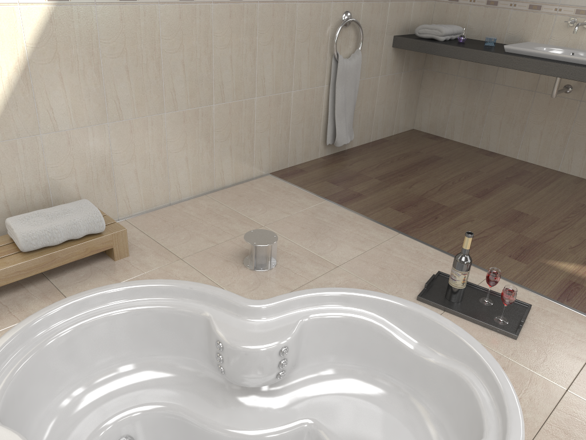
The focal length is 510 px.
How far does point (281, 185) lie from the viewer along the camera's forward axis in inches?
121

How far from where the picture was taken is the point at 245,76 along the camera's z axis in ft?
9.25

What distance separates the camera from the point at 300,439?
2013mm

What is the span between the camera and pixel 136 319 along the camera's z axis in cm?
205

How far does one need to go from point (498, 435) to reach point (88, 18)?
218 centimetres

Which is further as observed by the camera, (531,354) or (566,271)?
(566,271)

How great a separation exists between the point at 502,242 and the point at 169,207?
5.75 feet

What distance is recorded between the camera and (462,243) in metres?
2.56

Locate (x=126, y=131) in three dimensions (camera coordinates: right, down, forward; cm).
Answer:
(-80, -42, 242)

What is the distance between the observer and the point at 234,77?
277 centimetres

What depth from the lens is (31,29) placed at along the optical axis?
6.48 feet

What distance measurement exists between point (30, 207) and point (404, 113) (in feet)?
9.63

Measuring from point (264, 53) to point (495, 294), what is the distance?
176 centimetres

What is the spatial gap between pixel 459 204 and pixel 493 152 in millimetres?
1154

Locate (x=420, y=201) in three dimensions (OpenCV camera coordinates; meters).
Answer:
(0.75, -0.11, 2.99)

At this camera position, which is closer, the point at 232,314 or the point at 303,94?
the point at 232,314

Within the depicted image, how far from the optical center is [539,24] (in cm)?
343

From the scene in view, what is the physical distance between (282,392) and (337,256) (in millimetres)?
662

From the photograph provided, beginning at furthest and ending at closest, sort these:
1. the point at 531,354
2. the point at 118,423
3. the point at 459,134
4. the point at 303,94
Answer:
the point at 459,134 > the point at 303,94 > the point at 118,423 > the point at 531,354

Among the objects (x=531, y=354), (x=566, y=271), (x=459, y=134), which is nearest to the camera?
(x=531, y=354)

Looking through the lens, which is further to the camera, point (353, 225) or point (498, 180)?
point (498, 180)

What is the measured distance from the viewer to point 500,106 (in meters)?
3.77

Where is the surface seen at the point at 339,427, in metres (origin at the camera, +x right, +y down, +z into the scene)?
(0.18, 0.81, 1.99)
